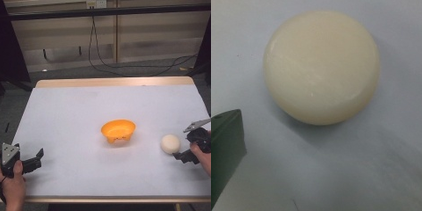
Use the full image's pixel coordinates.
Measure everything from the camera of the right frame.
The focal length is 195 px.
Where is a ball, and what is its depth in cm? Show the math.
Pixel: (322, 65)
Endpoints: (263, 67), (379, 67)
Span in the image = 379 - 263 = 116 px
Physical span ≈ 6.3 cm
Depth = focal length · physical span / span in the image = 195 · 6.3 / 116 = 10.6 cm
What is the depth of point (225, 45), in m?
0.146
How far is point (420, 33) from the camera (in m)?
0.143
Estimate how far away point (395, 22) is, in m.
0.145
